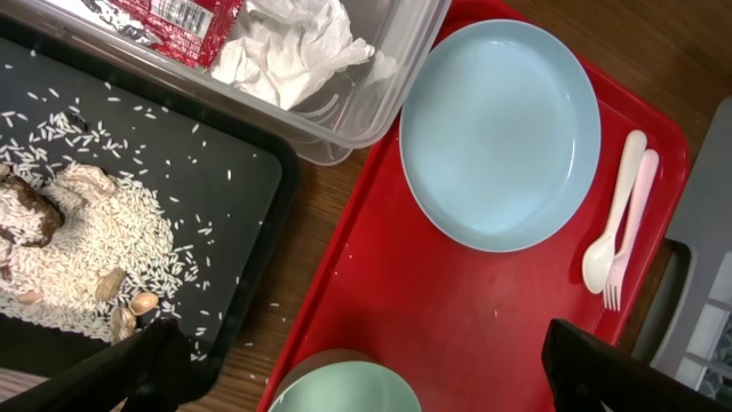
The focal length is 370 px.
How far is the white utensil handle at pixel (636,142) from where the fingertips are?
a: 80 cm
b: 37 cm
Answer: b
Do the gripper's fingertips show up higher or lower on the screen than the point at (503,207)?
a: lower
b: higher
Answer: a
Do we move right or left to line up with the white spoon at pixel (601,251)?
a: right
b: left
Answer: a
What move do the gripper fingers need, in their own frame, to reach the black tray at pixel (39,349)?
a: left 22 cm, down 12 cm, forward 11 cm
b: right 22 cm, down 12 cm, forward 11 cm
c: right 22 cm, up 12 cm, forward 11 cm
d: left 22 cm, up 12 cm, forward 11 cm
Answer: a
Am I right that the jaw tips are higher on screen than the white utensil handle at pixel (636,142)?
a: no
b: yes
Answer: a
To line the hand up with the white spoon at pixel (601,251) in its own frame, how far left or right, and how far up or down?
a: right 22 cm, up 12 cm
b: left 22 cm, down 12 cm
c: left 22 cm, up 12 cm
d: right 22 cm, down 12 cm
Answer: d
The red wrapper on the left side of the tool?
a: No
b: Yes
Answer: b
